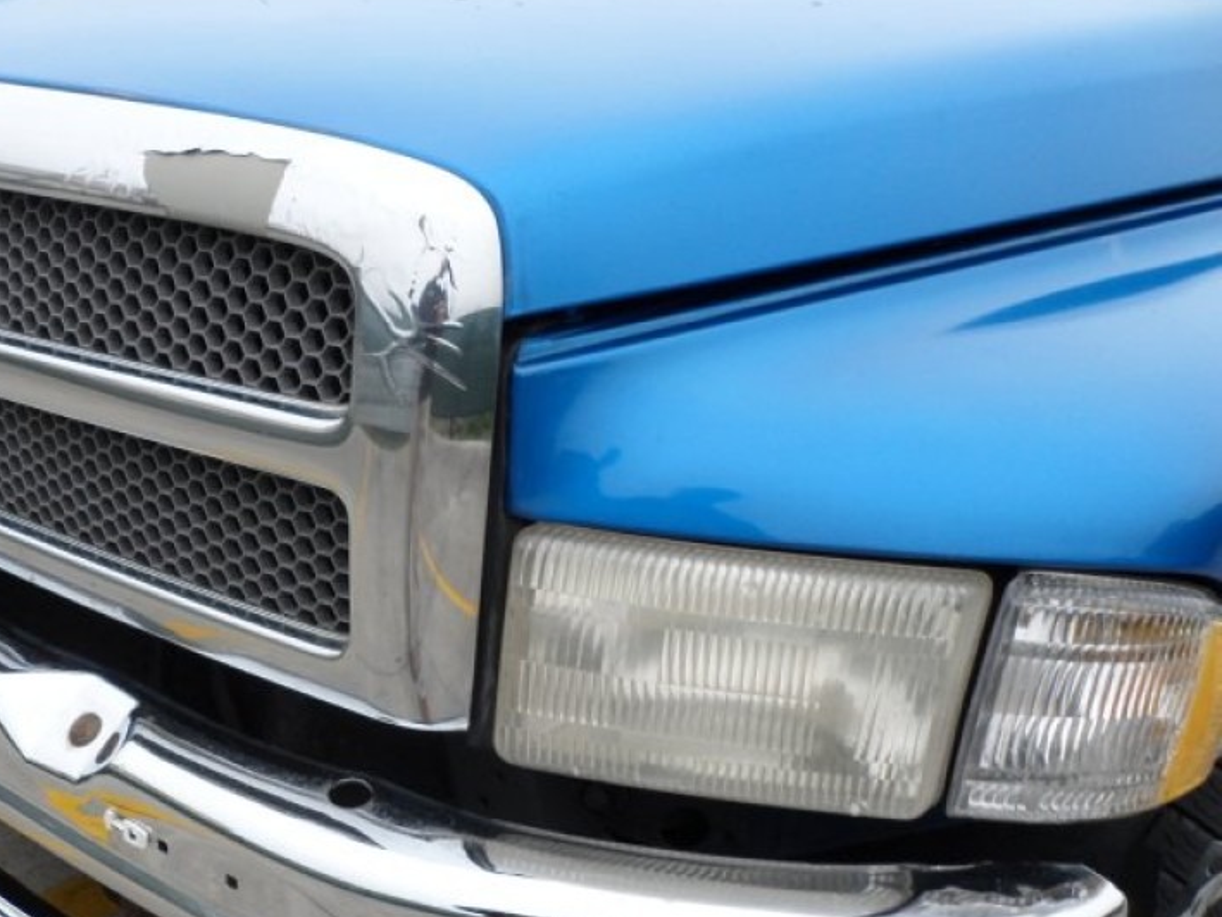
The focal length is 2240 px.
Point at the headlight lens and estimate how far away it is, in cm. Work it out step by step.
Position in the image: (735, 671)
Edge pixels: (505, 647), (960, 692)
Apparent size = sqrt((960 - 505)^2 + (692 - 647)^2) = 457 px
Actual size: about 25.5 cm
Distance = focal length * actual size / apparent size = 2240 * 25.5 / 457 = 125.0 cm
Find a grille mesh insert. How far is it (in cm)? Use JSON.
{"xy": [87, 278], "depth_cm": 138.5}
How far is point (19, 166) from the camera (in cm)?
138.6
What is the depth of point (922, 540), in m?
1.21
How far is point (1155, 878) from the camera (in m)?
1.37
